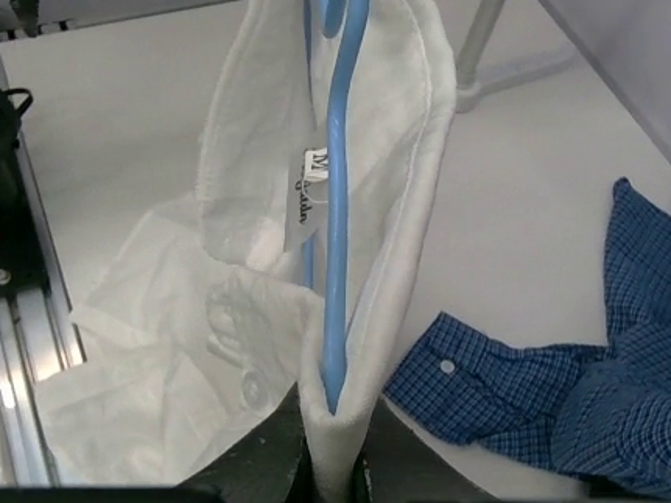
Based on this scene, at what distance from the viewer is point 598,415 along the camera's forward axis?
1.339 feet

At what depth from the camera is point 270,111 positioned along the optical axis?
0.192 m

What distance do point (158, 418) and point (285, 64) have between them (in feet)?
1.323

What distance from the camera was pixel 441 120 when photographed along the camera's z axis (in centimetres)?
11.9

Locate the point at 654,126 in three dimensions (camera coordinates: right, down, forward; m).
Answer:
(0.419, -0.164, 0.796)

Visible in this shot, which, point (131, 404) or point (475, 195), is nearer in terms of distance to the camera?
point (131, 404)

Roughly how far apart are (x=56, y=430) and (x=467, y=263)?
41.5 centimetres

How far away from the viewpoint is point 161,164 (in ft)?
2.145

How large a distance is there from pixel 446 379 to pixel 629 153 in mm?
412

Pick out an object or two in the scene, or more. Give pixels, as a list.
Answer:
- hanger [338, 189]

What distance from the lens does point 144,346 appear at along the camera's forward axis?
542 mm

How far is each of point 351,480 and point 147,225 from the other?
56.5 cm

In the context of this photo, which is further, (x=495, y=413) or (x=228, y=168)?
(x=495, y=413)

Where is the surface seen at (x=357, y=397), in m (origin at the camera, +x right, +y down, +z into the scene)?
(0.003, 0.023, 0.094)

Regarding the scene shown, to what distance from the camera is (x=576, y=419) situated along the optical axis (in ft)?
1.453

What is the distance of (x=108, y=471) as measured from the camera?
486 millimetres

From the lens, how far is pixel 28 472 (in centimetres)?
47.8
